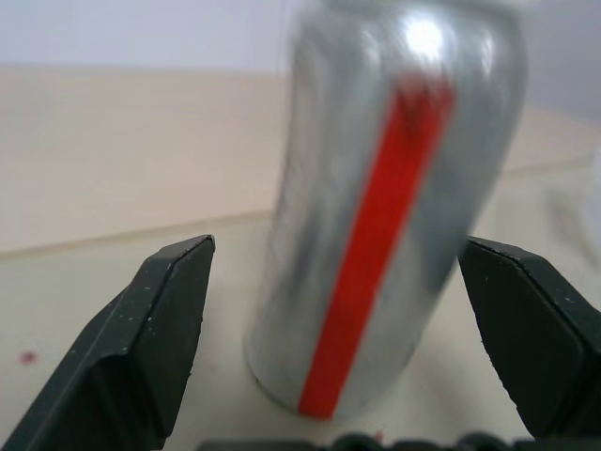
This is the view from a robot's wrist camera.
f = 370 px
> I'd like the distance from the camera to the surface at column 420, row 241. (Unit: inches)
About 3.0 in
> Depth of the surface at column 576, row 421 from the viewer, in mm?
About 62 mm
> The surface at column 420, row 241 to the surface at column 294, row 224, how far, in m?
About 0.027 m
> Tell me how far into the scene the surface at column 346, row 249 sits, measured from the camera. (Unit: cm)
About 7.6 cm
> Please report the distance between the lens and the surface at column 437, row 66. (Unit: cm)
About 6.3 cm
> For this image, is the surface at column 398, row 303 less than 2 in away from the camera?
No
